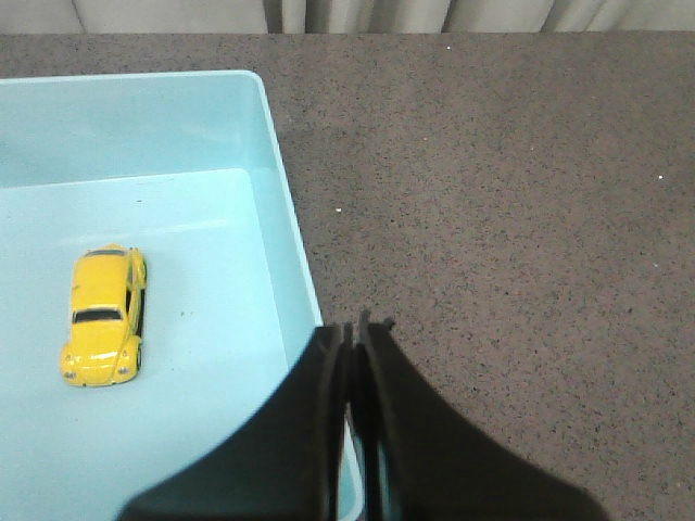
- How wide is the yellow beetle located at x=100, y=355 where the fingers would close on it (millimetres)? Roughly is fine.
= 48
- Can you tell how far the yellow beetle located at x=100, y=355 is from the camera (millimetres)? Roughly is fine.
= 343
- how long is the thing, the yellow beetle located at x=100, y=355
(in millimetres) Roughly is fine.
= 96
